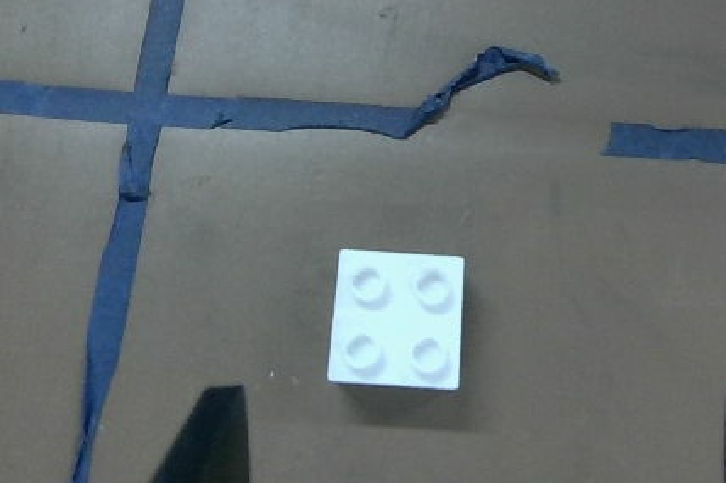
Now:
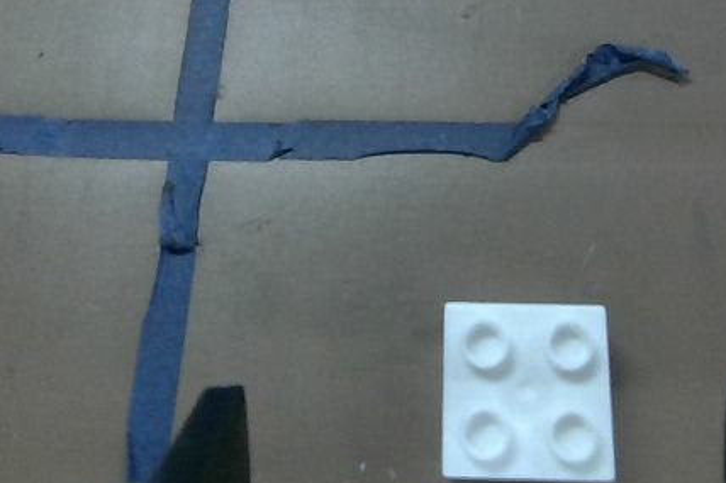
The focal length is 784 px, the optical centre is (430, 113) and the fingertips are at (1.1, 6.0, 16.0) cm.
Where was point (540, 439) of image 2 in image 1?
[403, 356]
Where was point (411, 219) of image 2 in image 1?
[324, 182]
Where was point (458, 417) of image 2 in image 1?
[343, 337]
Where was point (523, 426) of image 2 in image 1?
[392, 345]
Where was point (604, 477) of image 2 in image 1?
[450, 385]
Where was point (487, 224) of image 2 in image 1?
[385, 189]
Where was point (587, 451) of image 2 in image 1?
[438, 366]
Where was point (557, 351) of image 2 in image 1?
[422, 290]
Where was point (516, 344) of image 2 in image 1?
[391, 284]
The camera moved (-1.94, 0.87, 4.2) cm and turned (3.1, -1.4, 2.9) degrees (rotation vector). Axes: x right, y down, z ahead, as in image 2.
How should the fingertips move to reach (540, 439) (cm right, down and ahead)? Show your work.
In image 1: (403, 356)
Lens distortion: small
Without the rotation = (403, 356) rotated by (-3.1, 1.4, -2.9) degrees = (435, 404)
Shift in x = 435 − 540 = -105 px
Pixels from centre = 435 − 430 = 5 px
Depth = (focal length × move right − pixels from centre × move ahead) / shift = (784 × (-1.94) − 5 × 4.2) / (-105) = (-1520.96 − 21) / (-105) = -1541.96 / (-105) = 14.7 cm
Right of the camera = (x − centre x) × depth / focal length = (540 − 430) × 14.7 / 784 = 2.1 cm
Down from the camera = (y − centre y) × depth / focal length = (439 − 113) × 14.7 / 784 = 6.1 cm
Offset = (right, down, depth) − fingertips = (2.1, 6.1, 14.7) − (1.1, 6.0, 16.0) = (1.0, 0.1, -1.3) cm
Between the fingers? yes
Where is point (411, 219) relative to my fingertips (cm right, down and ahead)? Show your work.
In image 1: (324, 182)
Lens distortion: small
Without the rotation = (324, 182) rotated by (-3.1, 1.4, -2.9) degrees = (348, 230)
Shift in x = 348 − 411 = -63 px
Pixels from centre = 348 − 430 = -82 px
Depth = (focal length × move right − pixels from centre × move ahead) / shift = (784 × (-1.94) − (-82) × 4.2) / (-63) = (-1520.96 − (-344.4)) / (-63) = -1176.56 / (-63) = 18.7 cm
Right of the camera = (x − centre x) × depth / focal length = (411 − 430) × 18.7 / 784 = -0.5 cm
Down from the camera = (y − centre y) × depth / focal length = (219 − 113) × 18.7 / 784 = 2.5 cm
Offset = (right, down, depth) − fingertips = (-0.5, 2.5, 18.7) − (1.1, 6.0, 16.0) = (-1.6, -3.5, 2.7) cm
Between the fingers? no
